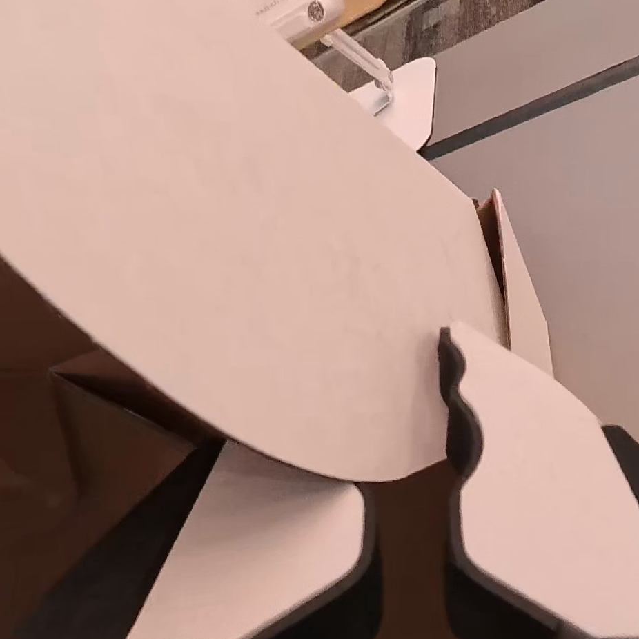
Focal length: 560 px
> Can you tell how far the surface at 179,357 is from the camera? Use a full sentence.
The camera is separated from the surface at 179,357 by 7.5 cm.
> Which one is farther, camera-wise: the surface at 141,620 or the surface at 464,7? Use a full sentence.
When the surface at 141,620 and the surface at 464,7 are compared by camera distance, the farther is the surface at 464,7.
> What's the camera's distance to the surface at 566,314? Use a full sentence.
The estimated depth of the surface at 566,314 from the camera is 30.4 cm.
